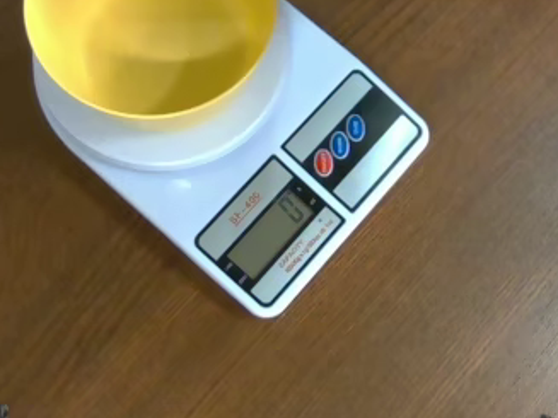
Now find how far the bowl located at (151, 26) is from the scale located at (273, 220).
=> 0.127 m.
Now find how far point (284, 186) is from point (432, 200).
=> 0.094 m.
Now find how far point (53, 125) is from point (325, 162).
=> 0.154 m.
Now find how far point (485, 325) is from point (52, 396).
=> 0.249 m.
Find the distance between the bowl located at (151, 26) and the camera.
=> 0.312 m.
